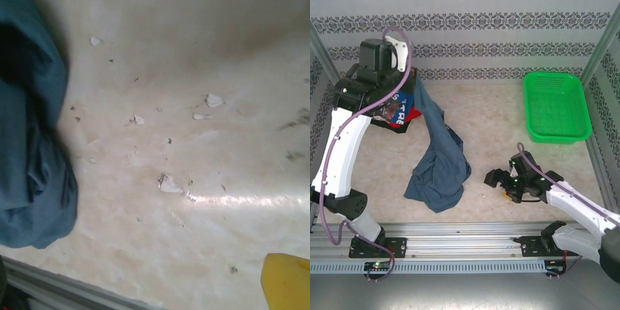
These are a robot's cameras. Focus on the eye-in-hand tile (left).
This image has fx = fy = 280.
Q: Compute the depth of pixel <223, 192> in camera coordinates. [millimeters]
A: 149
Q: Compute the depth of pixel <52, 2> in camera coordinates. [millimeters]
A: 174
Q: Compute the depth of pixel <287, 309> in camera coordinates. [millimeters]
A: 82
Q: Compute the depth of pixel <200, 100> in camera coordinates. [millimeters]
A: 140
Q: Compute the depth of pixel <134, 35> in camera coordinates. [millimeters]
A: 149
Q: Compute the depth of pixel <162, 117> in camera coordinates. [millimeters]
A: 155
